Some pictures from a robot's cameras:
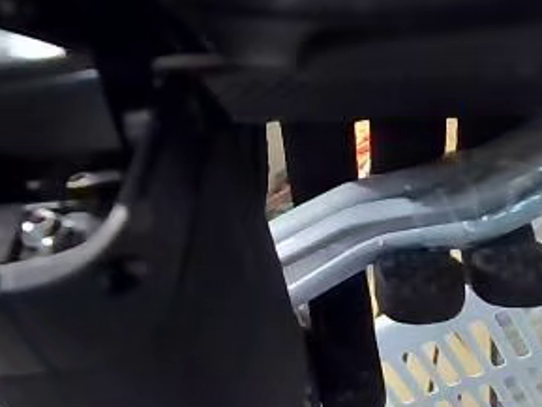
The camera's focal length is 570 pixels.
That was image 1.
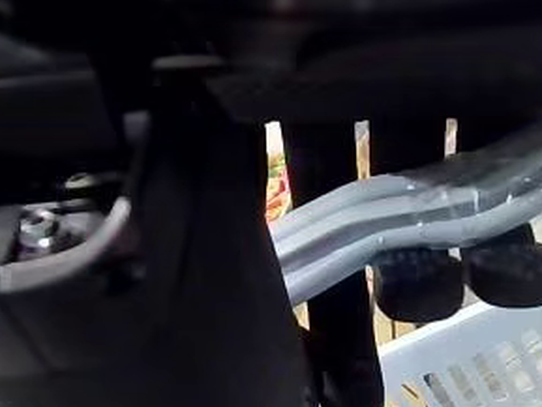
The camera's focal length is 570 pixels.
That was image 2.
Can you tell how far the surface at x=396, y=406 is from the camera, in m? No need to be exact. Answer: 0.29 m
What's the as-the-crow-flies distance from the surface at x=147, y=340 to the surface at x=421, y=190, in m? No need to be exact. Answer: 0.05 m
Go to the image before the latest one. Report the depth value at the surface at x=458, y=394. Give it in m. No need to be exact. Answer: 0.31 m
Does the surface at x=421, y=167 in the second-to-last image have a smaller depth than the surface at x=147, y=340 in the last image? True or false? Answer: false
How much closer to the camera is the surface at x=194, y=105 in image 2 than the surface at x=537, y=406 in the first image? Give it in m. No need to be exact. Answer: 0.23 m
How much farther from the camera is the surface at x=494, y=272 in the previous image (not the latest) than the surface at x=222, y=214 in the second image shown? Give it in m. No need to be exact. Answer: 0.04 m
